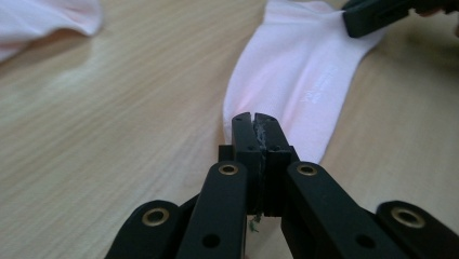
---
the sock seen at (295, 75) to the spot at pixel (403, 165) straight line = 3.3 inches
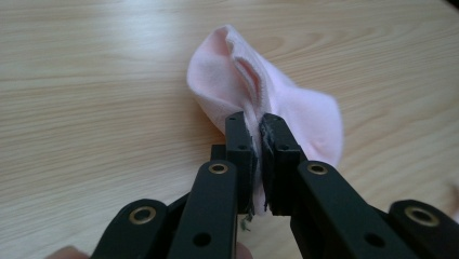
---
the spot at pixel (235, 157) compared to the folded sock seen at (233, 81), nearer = the spot at pixel (235, 157)
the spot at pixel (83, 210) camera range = 3.9 inches
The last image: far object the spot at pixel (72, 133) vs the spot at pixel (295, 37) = the spot at pixel (295, 37)
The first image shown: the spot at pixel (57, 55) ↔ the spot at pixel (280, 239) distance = 6.3 inches
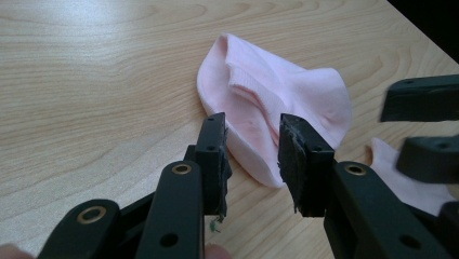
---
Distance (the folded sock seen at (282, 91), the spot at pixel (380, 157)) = 3.6 inches
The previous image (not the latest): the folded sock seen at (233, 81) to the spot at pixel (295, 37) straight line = 5.0 inches
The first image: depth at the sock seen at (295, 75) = 5.6 inches
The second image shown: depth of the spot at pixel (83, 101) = 4.9 inches
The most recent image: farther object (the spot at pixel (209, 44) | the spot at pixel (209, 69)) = the spot at pixel (209, 44)
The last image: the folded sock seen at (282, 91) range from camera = 5.2 inches
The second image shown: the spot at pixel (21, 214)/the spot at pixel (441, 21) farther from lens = the spot at pixel (441, 21)
